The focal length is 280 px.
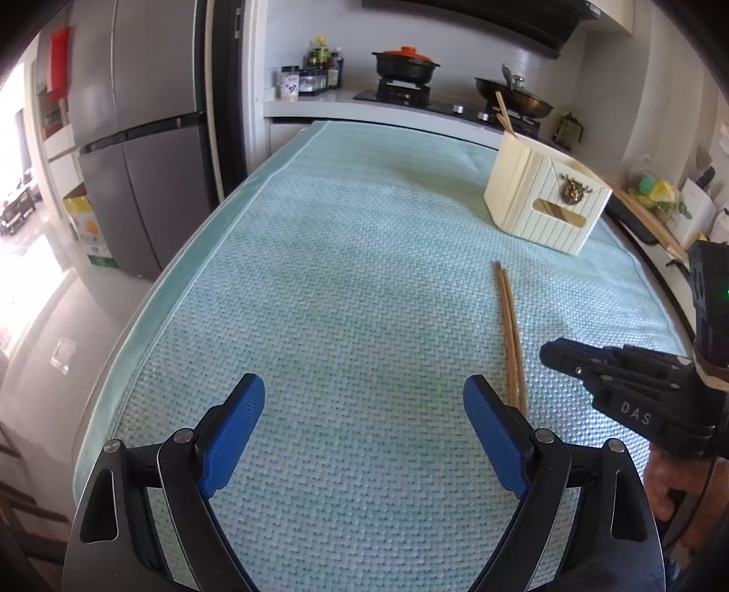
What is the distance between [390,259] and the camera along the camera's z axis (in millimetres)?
275

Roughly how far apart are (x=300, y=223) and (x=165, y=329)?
18.4 cm

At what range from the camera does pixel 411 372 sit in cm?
19.2

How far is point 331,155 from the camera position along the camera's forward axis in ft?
1.507

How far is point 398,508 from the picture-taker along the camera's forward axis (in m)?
0.127

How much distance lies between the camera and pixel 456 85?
936 millimetres

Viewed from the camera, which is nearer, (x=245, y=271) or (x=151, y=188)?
(x=245, y=271)

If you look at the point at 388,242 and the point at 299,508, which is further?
the point at 388,242

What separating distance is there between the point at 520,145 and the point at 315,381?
352 mm

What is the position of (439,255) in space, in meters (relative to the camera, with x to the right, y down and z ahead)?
(0.081, -0.048, 0.287)

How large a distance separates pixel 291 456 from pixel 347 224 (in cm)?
24.2

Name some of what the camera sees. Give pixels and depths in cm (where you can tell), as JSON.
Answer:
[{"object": "holder", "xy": [542, 205], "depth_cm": 29.7}, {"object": "grey fridge", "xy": [137, 137]}, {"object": "chopsticks", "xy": [510, 328], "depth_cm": 22.2}, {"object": "wok", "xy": [515, 98], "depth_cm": 65.4}, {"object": "red-lidded pot", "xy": [406, 64], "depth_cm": 67.5}]

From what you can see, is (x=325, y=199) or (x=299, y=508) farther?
(x=325, y=199)

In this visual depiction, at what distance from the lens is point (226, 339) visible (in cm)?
19.2

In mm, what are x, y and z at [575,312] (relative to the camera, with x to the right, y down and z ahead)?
(243, 13, 255)

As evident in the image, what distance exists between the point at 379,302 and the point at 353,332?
3.9 cm

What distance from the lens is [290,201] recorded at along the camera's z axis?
33.6cm

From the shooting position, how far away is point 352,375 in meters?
0.186
